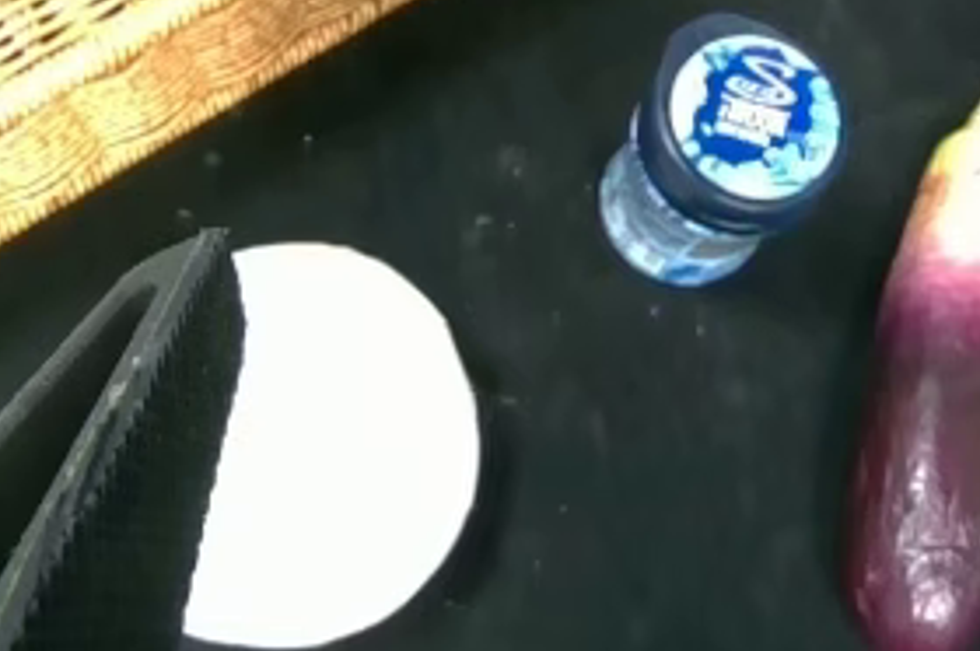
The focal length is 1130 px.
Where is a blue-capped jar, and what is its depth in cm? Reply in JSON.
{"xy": [722, 166], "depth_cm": 25.5}
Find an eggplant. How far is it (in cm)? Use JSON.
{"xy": [932, 470], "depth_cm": 28.6}
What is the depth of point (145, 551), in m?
0.088
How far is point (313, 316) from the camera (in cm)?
28.6
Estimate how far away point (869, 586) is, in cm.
28.9
